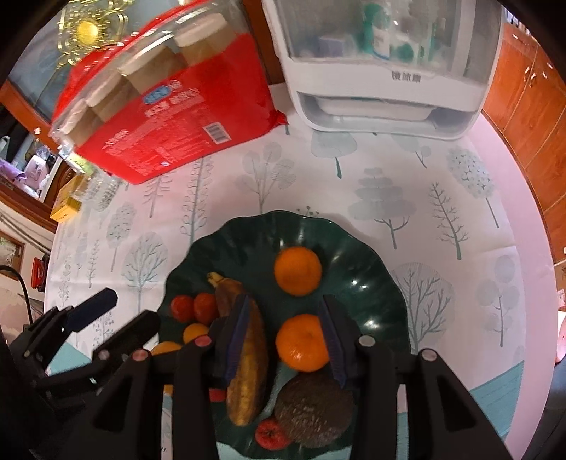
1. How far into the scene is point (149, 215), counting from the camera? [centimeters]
28.0 centimeters
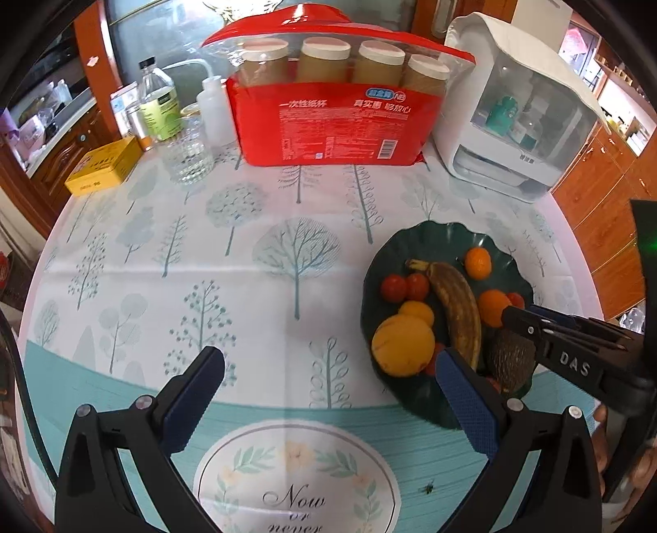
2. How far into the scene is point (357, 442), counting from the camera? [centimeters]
19.9 centimeters
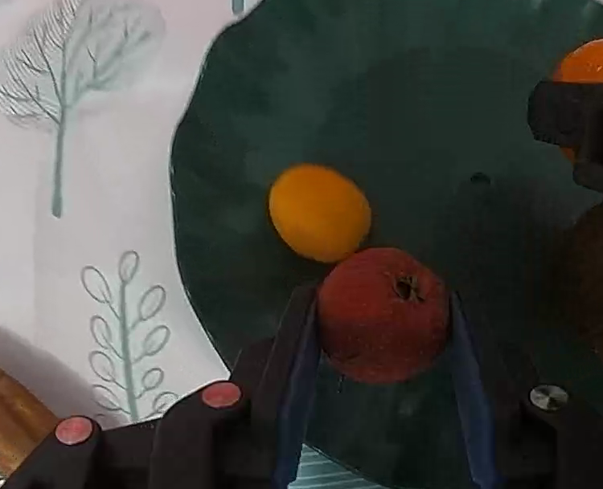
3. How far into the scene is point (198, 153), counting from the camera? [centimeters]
17.7 centimeters
